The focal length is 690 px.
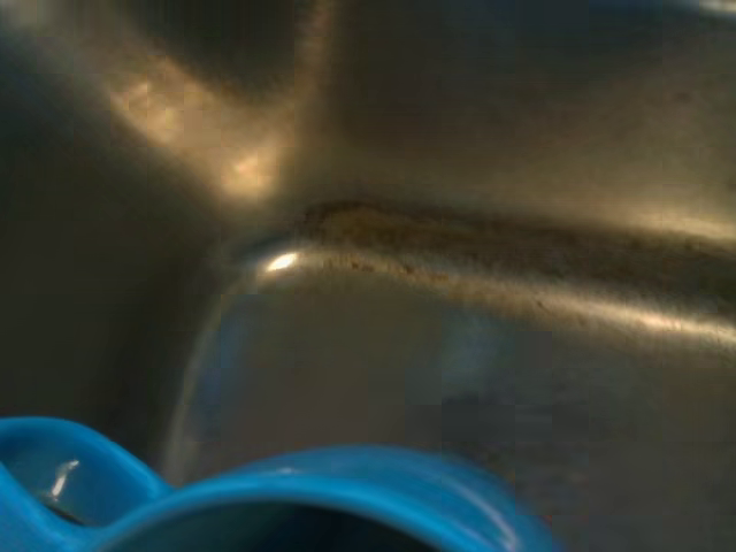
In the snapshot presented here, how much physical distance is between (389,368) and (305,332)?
0.045 m

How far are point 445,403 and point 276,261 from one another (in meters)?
0.108

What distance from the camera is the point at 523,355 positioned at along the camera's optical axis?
0.313m

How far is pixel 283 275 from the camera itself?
0.342m

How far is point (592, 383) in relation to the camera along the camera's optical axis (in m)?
0.303

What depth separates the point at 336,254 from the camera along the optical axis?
1.116 ft

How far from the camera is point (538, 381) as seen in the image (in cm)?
30.9

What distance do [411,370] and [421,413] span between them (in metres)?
0.020

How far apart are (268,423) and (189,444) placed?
39 millimetres

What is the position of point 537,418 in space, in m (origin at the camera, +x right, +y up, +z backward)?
(0.071, -0.061, -0.306)

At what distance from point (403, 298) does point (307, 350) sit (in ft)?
0.174

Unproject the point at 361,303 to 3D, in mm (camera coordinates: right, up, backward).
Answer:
(-8, -11, -334)

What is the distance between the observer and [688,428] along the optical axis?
0.292 meters

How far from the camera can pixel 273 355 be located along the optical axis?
33.7 centimetres

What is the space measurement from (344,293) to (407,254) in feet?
0.120

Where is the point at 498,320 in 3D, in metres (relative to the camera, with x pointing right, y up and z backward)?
(0.056, -0.019, -0.319)

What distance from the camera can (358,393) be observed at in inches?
12.85

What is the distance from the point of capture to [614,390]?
0.301 m
